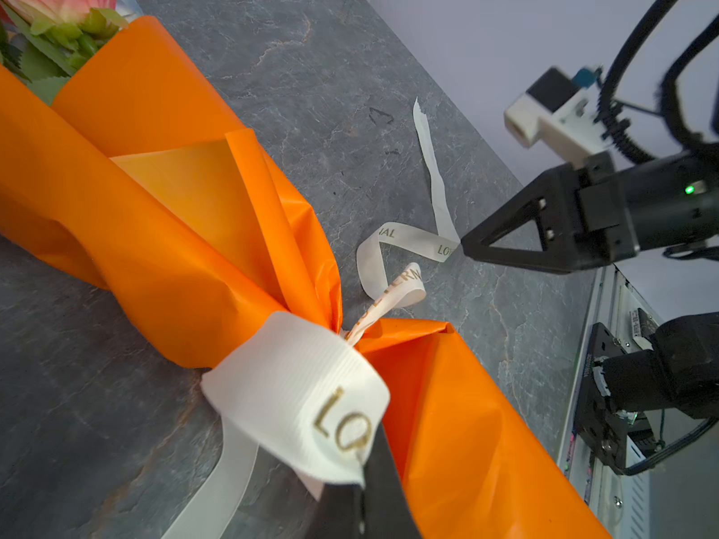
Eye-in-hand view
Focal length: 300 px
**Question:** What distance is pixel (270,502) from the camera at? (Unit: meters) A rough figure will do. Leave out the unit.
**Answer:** 0.18

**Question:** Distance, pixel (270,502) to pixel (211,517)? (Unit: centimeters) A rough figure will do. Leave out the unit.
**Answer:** 3

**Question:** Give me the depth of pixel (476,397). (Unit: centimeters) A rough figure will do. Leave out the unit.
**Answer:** 18

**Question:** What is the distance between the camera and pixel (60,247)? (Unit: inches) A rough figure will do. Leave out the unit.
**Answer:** 5

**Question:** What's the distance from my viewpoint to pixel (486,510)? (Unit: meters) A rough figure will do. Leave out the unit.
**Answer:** 0.15

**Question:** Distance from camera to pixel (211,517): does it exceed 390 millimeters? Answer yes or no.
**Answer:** No.

